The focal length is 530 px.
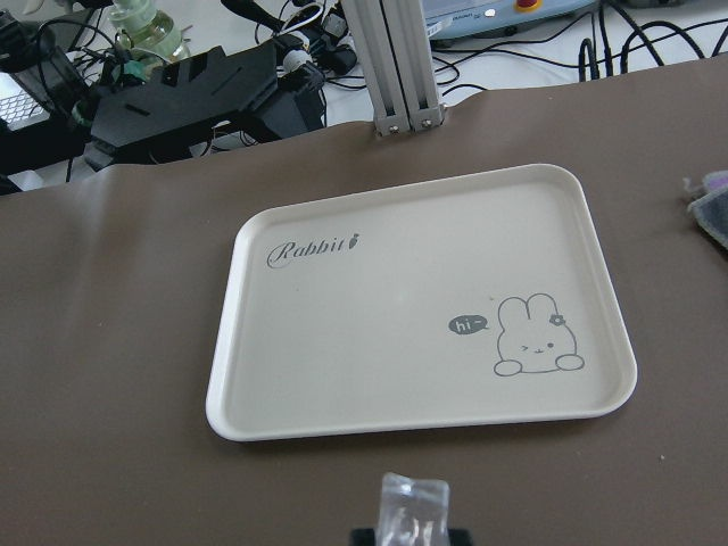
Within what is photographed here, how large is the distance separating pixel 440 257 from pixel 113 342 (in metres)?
0.282

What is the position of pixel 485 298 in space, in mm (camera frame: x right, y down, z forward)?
(85, 19, 374)

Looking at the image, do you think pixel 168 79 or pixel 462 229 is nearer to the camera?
pixel 462 229

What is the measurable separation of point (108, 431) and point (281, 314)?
155mm

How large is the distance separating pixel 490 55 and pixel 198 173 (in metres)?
0.409

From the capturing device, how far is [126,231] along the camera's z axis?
51.6 cm

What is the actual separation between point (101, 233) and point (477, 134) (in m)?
0.375

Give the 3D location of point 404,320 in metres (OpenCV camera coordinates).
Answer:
(0.028, 0.036, 0.382)

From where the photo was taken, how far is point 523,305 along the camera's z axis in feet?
1.191

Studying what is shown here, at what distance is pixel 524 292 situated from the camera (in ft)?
1.209

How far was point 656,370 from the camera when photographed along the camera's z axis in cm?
31.8

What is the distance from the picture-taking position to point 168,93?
0.611 metres

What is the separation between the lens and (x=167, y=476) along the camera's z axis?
364mm

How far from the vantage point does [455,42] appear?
720 millimetres

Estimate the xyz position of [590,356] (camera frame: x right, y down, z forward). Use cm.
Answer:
(14.2, 5.4, 33.2)

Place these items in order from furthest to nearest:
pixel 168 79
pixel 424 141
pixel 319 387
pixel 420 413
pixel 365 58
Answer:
pixel 168 79 → pixel 424 141 → pixel 365 58 → pixel 319 387 → pixel 420 413

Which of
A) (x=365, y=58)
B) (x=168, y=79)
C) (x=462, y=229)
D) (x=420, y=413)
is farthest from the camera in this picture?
(x=168, y=79)

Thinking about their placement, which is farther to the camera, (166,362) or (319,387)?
(166,362)

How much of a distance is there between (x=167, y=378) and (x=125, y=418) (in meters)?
0.041

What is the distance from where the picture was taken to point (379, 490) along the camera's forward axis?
0.322 meters

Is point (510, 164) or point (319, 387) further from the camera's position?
point (510, 164)

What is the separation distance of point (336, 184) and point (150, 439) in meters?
0.257

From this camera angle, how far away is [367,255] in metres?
0.422
